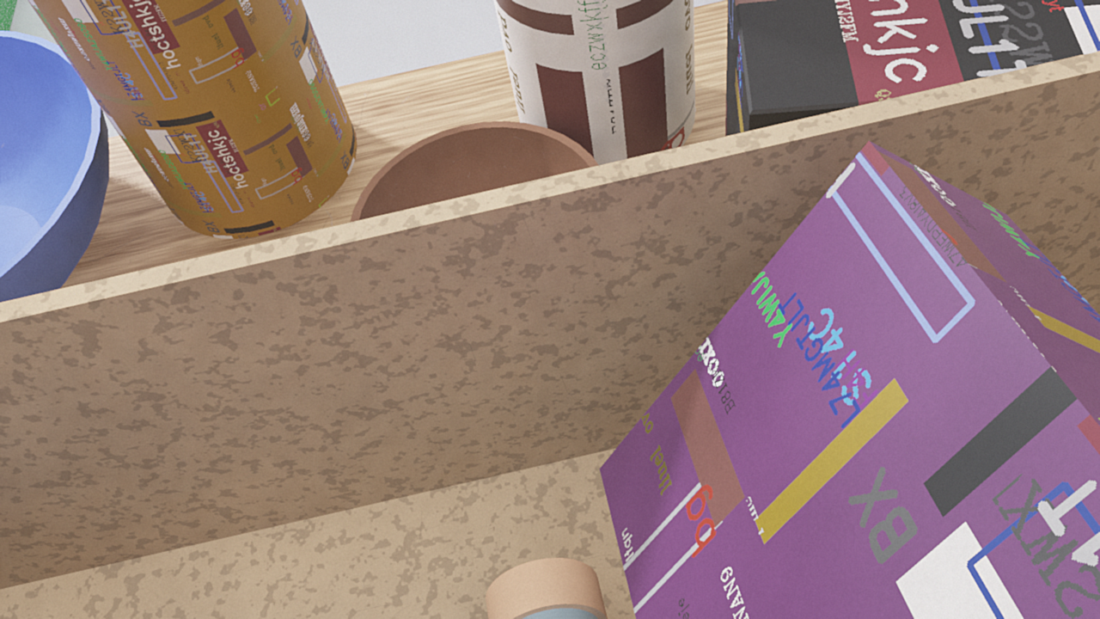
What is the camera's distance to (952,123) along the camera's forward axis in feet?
0.69

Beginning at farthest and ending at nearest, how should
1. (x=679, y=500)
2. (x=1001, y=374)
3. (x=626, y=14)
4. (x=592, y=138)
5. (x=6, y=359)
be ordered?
(x=592, y=138)
(x=626, y=14)
(x=6, y=359)
(x=679, y=500)
(x=1001, y=374)

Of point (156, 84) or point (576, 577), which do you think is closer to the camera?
point (576, 577)

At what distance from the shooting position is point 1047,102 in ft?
0.69

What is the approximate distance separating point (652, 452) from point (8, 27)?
1.81 metres

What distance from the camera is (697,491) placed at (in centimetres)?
18.8

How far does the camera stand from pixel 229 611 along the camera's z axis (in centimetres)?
28.5

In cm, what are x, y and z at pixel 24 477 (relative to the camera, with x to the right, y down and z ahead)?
(-13.6, 4.3, 25.2)

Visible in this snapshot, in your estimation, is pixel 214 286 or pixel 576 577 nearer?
pixel 214 286

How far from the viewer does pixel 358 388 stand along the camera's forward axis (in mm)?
247

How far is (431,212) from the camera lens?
206 mm

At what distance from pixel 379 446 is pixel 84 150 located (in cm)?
20.2

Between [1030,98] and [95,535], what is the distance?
270mm

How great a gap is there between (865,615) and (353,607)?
176 mm

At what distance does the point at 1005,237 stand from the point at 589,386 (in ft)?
0.40

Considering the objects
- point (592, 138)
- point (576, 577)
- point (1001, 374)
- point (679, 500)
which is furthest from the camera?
point (592, 138)

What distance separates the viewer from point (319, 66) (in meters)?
0.35

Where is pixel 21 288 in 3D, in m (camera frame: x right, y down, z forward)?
(-0.171, -0.007, 0.316)

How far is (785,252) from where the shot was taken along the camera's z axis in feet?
0.62

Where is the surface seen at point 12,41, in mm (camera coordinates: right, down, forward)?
(-210, -105, 381)

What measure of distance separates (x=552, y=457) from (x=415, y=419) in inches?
2.01

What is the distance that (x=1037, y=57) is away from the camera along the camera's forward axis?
0.24 meters
